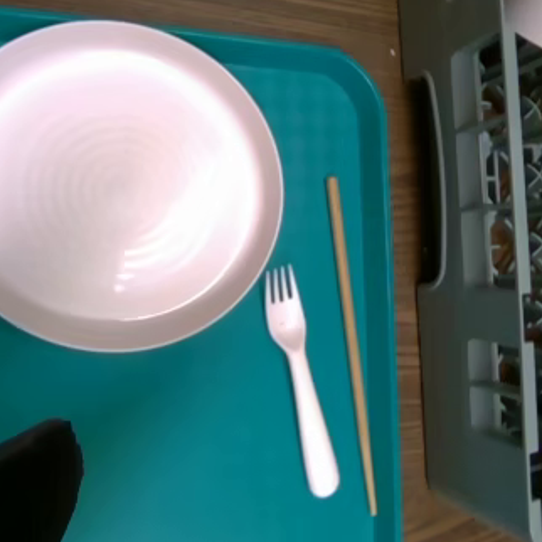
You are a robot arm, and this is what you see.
How far does the hand need to go straight ahead to be even with the white plate at (106, 185)? Report lengths in millimeters. Number only. 233
How far should the hand move laterally to line up with the white fork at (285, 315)? Report lengths in millimeters. Number only. Use signs: + is left. 37
Is the white plate at (106, 185) left or right of the robot hand? left
Left/right offset of the smooth teal plastic tray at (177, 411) with respect to the end effector? Report lengths in millimeters. Number only. Use signs: + is left. 101
Compute the distance from the fingertips to the wooden chopstick. Report lengths in millimeters. Number only. 292
Given the gripper's current pointing direction, how far ahead of the fingertips is the white fork? Report lengths in millimeters. Number only. 234
